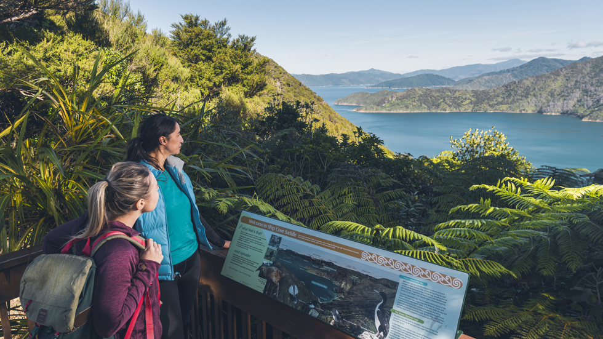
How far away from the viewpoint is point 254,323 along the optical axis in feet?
7.53

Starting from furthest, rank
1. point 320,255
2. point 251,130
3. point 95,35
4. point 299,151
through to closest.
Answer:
point 95,35, point 251,130, point 299,151, point 320,255

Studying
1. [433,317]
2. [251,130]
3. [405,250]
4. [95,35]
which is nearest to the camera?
[433,317]

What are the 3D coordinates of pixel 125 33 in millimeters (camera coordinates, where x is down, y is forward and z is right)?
(-6636, 14695, -8573)

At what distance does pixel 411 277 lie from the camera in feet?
3.41

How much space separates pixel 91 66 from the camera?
1005 cm

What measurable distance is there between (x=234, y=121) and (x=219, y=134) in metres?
2.52

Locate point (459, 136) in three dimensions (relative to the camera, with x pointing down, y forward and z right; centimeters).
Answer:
(-711, 6444, 3377)

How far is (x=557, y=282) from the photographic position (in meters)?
1.86

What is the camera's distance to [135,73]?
10.5 metres

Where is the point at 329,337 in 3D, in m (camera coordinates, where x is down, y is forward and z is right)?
(0.69, 1.24, 0.12)

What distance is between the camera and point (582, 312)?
164 cm

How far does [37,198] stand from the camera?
2.16m

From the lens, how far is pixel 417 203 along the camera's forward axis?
446cm

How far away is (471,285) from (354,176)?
6.71ft

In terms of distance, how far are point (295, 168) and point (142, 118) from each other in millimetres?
2380

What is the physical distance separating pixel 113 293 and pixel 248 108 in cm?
1233

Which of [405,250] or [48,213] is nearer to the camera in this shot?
[405,250]

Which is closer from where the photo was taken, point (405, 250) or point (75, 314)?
point (75, 314)

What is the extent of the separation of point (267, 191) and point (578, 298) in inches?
94.2

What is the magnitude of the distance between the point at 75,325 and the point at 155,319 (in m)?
0.36

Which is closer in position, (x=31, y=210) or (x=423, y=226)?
(x=31, y=210)

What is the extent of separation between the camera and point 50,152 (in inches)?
86.3
